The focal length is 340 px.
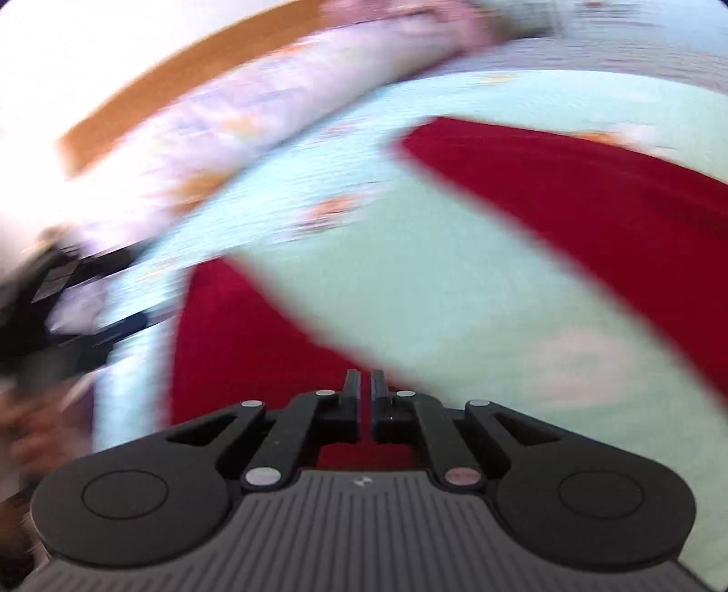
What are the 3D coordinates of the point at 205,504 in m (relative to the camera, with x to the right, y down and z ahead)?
(-0.028, 0.035, 0.046)

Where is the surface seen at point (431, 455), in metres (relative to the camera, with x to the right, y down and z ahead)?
(0.013, 0.032, 0.064)

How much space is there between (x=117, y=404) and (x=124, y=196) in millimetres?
518

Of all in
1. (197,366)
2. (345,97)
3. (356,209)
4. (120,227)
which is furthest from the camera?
(345,97)

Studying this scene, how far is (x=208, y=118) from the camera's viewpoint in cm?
63.9

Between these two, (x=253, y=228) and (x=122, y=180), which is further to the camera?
(x=122, y=180)

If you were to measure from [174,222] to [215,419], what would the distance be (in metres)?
0.701

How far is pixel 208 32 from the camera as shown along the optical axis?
88.9 cm

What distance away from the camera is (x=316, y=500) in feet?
0.166

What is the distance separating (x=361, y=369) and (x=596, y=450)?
14.9 centimetres

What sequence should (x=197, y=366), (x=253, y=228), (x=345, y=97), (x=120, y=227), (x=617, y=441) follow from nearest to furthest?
(x=617, y=441)
(x=197, y=366)
(x=253, y=228)
(x=120, y=227)
(x=345, y=97)

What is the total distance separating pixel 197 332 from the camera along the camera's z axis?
30.0 cm

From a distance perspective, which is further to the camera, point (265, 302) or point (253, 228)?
point (253, 228)

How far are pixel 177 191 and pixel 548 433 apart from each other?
0.760m

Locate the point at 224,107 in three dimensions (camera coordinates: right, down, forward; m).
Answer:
(-0.329, -0.443, 0.649)

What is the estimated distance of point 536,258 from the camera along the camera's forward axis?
0.649ft

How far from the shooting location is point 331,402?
0.097 meters

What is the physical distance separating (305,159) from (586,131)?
467mm

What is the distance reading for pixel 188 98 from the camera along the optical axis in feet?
2.109

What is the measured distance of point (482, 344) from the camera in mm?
173

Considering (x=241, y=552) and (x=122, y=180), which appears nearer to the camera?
(x=241, y=552)

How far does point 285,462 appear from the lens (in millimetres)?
61

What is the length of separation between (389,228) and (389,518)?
10.57 inches
